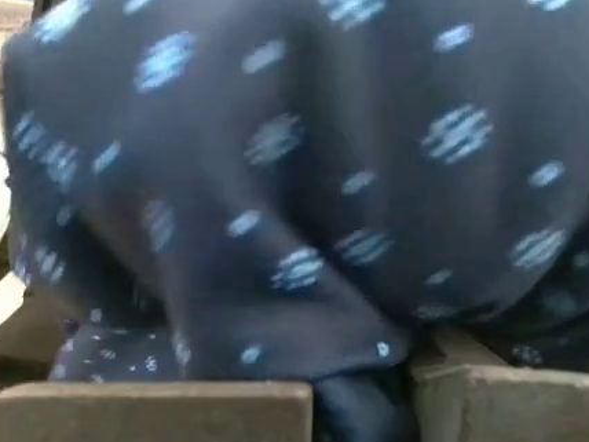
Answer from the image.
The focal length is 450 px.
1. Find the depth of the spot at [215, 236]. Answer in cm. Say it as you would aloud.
seven centimetres
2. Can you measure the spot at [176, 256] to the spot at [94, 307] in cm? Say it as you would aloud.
two centimetres
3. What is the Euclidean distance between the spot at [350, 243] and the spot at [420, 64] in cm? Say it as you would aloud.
three centimetres
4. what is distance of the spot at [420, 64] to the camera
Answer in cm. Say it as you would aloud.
seven centimetres
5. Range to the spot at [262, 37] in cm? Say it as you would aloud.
seven centimetres
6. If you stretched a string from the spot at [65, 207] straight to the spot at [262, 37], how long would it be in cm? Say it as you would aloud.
four centimetres
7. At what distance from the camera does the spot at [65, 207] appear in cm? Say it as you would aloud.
seven centimetres
